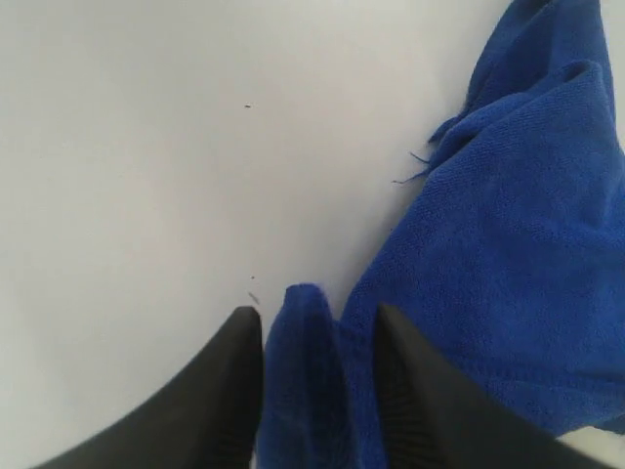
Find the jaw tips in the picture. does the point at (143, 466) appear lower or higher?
lower

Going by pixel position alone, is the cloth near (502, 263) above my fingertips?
yes

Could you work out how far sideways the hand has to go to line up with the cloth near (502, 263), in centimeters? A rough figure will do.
right by 8 centimeters

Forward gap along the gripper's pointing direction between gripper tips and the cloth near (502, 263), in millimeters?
90 millimeters

